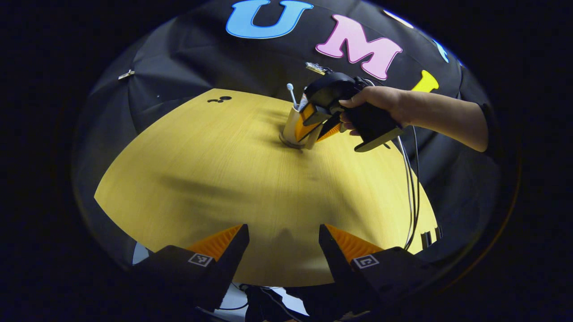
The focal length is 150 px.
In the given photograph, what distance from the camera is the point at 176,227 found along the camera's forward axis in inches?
5.79

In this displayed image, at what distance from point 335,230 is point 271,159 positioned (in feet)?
0.734

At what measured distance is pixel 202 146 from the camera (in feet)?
0.919

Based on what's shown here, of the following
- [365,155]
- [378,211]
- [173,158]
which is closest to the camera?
[173,158]

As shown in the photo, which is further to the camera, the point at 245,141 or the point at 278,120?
the point at 278,120

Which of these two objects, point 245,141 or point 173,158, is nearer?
point 173,158

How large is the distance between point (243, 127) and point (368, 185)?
0.396 meters

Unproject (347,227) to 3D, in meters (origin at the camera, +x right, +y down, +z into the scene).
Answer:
(0.118, 0.139, 0.236)

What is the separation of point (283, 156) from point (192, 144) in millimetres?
219

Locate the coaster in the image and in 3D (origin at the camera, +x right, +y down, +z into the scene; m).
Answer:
[290, 144], at (0.009, -0.059, 0.365)

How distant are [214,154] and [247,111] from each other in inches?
10.08

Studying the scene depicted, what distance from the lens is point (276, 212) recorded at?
0.741 feet

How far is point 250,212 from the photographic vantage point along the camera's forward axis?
21.2 cm

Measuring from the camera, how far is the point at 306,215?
9.29 inches

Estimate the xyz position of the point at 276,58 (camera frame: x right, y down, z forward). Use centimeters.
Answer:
(-4.2, -48.2, 42.2)

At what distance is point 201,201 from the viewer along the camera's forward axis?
7.73 inches

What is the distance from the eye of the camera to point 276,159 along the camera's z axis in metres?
0.319

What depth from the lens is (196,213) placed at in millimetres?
178
